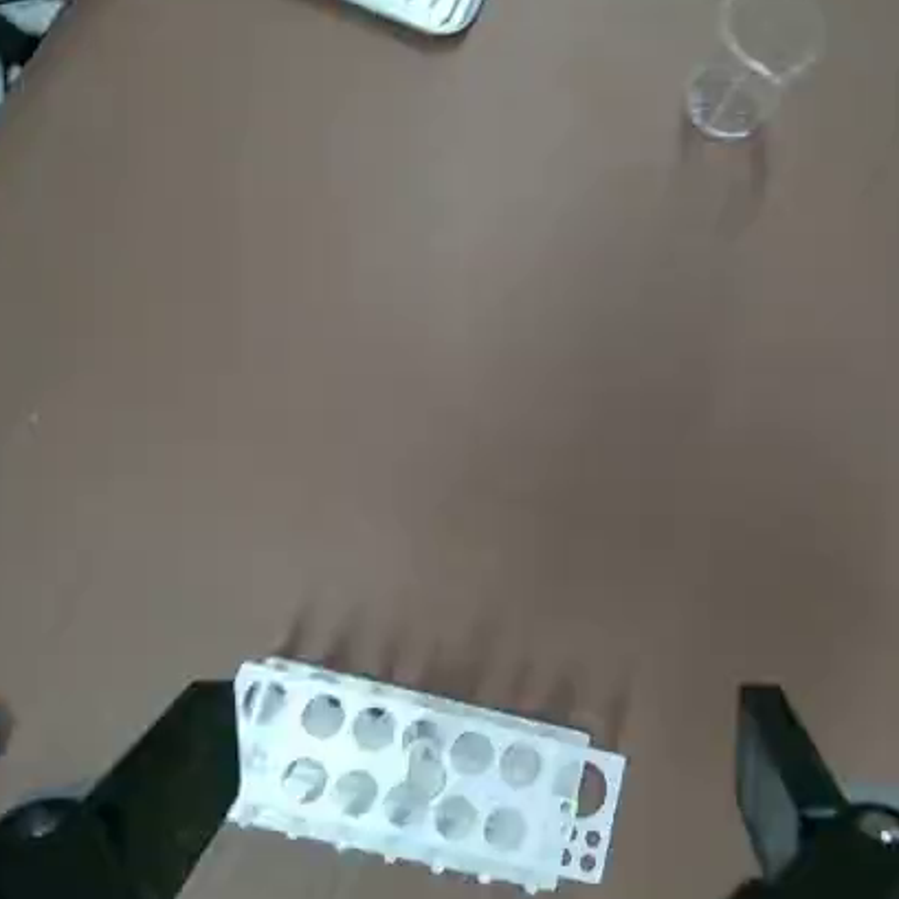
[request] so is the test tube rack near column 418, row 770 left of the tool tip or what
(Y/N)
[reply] Y.
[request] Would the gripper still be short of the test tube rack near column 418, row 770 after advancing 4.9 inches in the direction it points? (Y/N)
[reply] Y.
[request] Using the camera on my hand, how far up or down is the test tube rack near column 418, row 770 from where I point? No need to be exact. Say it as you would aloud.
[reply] Down: seven inches.
